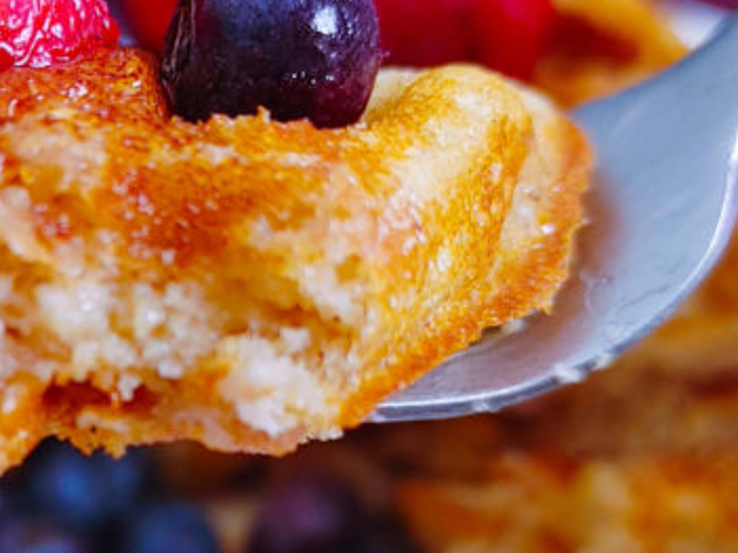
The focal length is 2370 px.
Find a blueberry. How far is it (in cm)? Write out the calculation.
Pixel: (272, 34)
Edges: (162, 47), (379, 22)
Span in the image = √((379 - 162)² + (47 - 22)²) = 218 px
Physical span ≈ 1.3 cm
Depth = focal length · physical span / span in the image = 2370 · 1.3 / 218 = 14.1 cm
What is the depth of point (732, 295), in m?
0.19
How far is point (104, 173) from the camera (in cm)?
13.7
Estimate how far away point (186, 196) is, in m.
0.14
